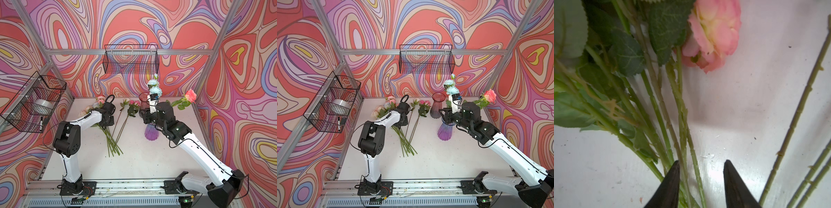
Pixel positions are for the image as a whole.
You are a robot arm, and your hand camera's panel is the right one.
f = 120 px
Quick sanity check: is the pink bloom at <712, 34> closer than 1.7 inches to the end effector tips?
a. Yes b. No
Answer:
b
